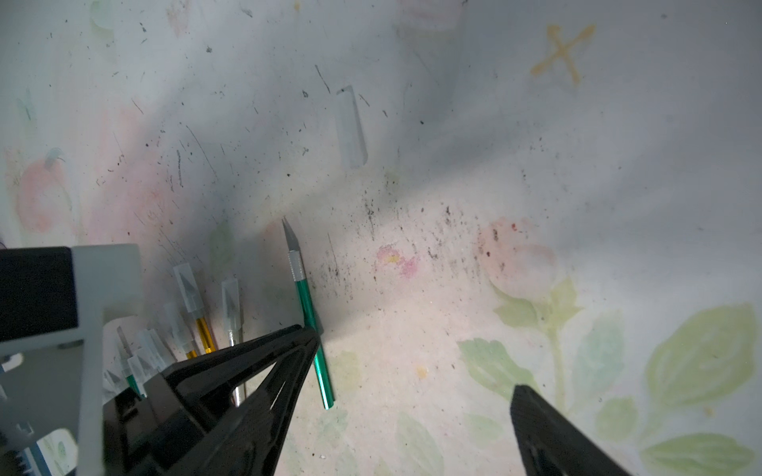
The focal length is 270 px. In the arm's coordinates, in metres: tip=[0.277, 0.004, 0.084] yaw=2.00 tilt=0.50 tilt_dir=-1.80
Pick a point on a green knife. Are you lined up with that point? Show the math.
Green knife: pixel (295, 255)
Where the gripper would land: (436, 313)
Gap right in the image ≈ -0.104 m
Gap up in the image ≈ 0.028 m
Image right, in the arm's axes = (cos(yaw), sin(yaw)) = (cos(2.00), sin(2.00)) = (-0.416, 0.909)
Image up, in the arm's axes = (-sin(yaw), cos(yaw)) = (-0.909, -0.416)
Move = gap right × image right + gap up × image up = -0.104 × (-0.416, 0.909) + 0.028 × (-0.909, -0.416) = (0.018, -0.106) m
Target = tip + move = (0.277, 0.004) + (0.018, -0.106) = (0.295, -0.102) m
Length of the move = √(0.018² + (-0.106)²) = 0.108 m
Lined up (within 0.02 m)? 0.108 ≥ 0.02, so no
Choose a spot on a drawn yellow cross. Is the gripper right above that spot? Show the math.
Drawn yellow cross: pixel (562, 53)
Where the gripper would land: (436, 313)
Gap right in the image ≈ 0.054 m
Gap up in the image ≈ 0.127 m
Image right, in the arm's axes = (cos(yaw), sin(yaw)) = (cos(2.00), sin(2.00)) = (-0.416, 0.909)
Image up, in the arm's axes = (-sin(yaw), cos(yaw)) = (-0.909, -0.416)
Move = gap right × image right + gap up × image up = 0.054 × (-0.416, 0.909) + 0.127 × (-0.909, -0.416) = (-0.138, -0.004) m
Target = tip + move = (0.277, 0.004) + (-0.138, -0.004) = (0.139, 0.000) m
Length of the move = √((-0.138)² + (-0.004)²) = 0.138 m
Lined up (within 0.02 m)? 0.138 ≥ 0.02, so no
